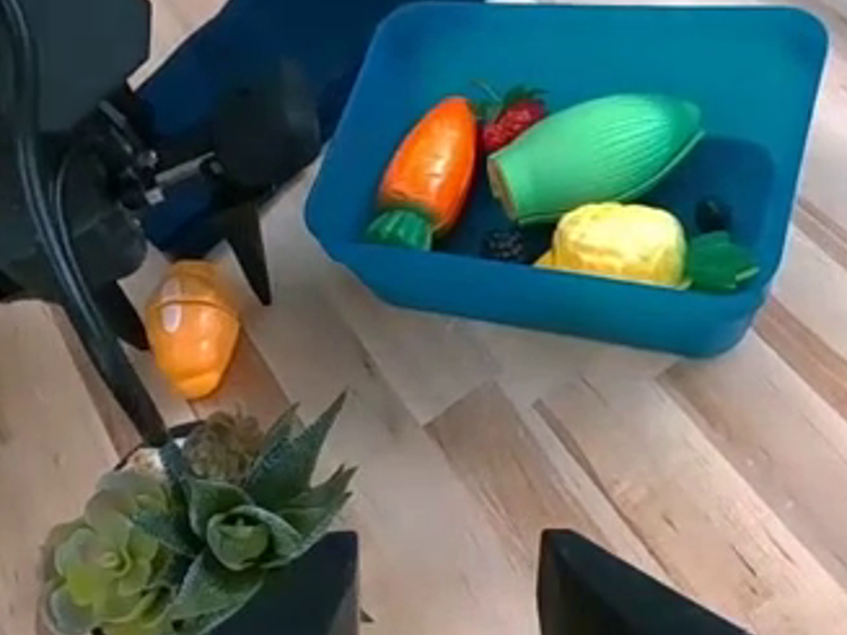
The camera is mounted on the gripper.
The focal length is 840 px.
- If I put my fingers on the left side of the yellow lemon located at <622, 247>, from the camera's view, are they between the yellow lemon located at <622, 247> and the carrot located at <423, 167>?
= yes
- Suppose the blue tupperware located at <573, 291> and the carrot located at <423, 167> switched positions. On which side of the blue tupperware located at <573, 291> would the carrot located at <423, 167> then be, right or left?
= right
- To push the yellow lemon located at <622, 247> away from the gripper, which side of it should your hand go on, right or left, as seen from the camera?
= left
- Where would you grab the blue tupperware located at <573, 291>, its right or left side, to pull it out toward the nearest side edge of the image?
= right
